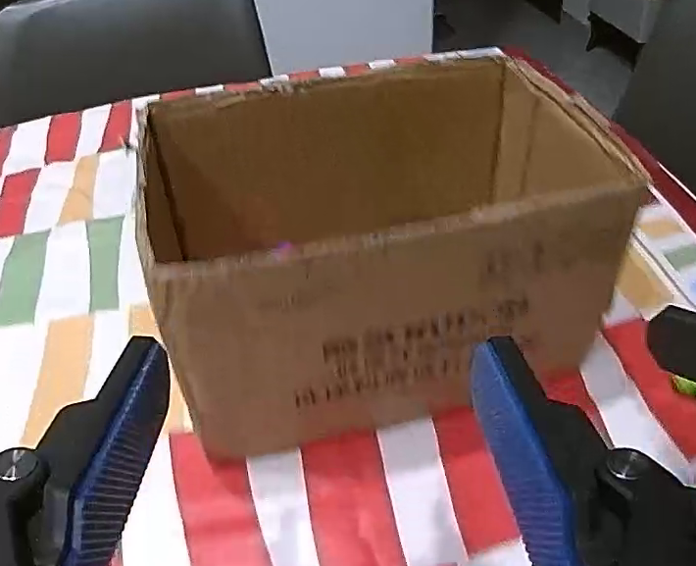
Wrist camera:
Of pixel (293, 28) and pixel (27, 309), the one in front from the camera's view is pixel (27, 309).
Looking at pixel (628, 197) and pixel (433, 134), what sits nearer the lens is pixel (628, 197).
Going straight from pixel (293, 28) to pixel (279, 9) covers 6 cm.
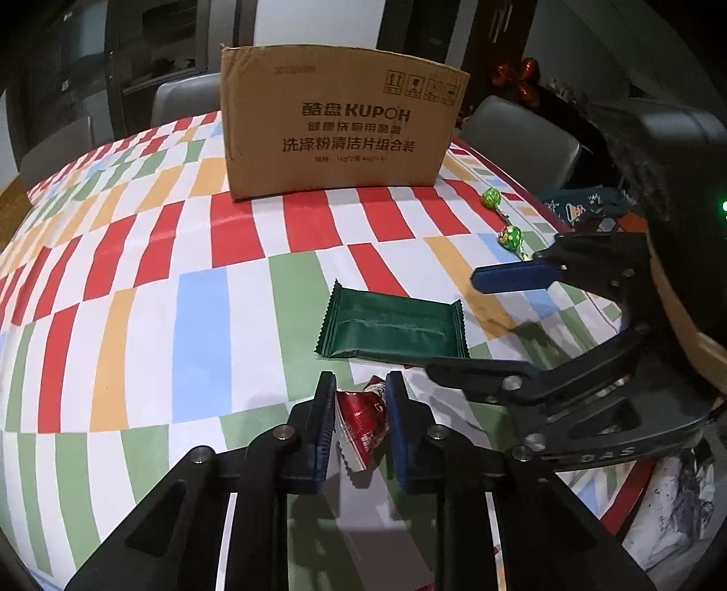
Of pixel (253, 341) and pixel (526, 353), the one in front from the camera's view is pixel (253, 341).
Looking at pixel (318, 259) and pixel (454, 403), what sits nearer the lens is pixel (454, 403).
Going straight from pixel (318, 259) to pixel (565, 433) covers 19 cm.
